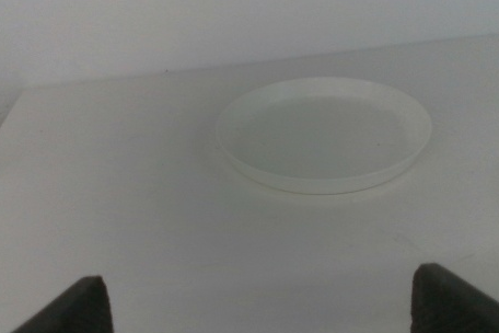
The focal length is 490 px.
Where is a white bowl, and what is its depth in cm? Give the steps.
Pixel: (323, 135)
Edges: (217, 135), (429, 135)
Size in the image = 429 - 217 = 212 px
Actual size ≈ 18.3 cm
Distance from the camera = focal length × actual size / size in the image = 490 × 18.3 / 212 = 42.3 cm
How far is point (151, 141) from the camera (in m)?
0.473
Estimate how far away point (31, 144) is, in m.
0.492
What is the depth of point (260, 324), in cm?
28.5
